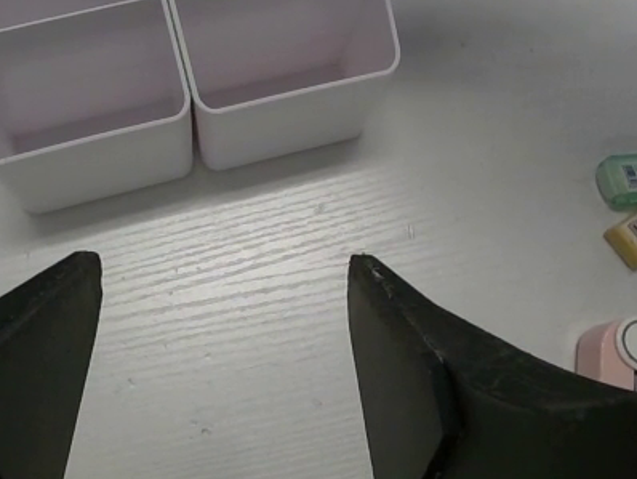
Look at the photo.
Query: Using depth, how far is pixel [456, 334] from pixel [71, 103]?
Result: Approximately 0.263 meters.
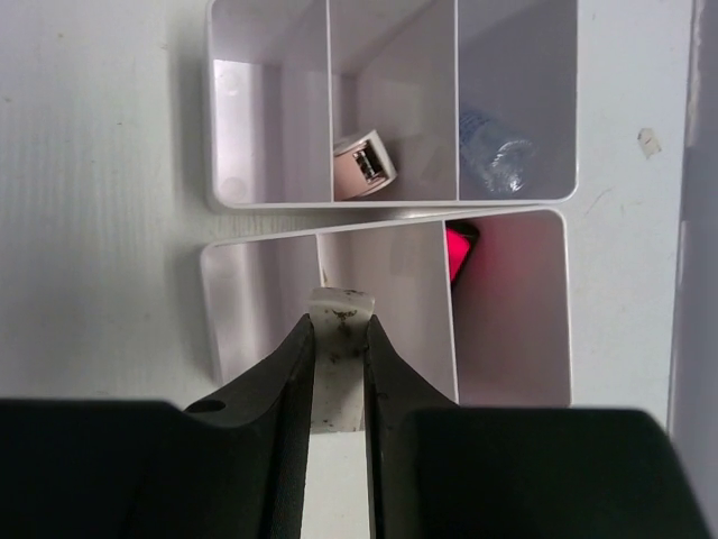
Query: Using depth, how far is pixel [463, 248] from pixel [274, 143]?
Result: Approximately 0.133 meters.
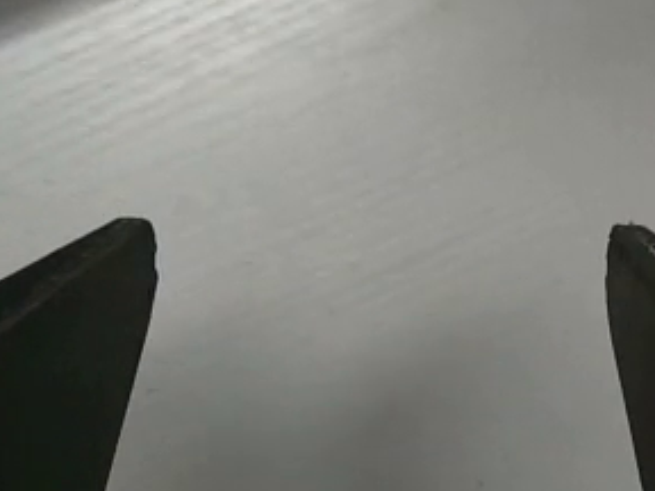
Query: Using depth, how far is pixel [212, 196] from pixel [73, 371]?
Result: Approximately 0.146 meters.
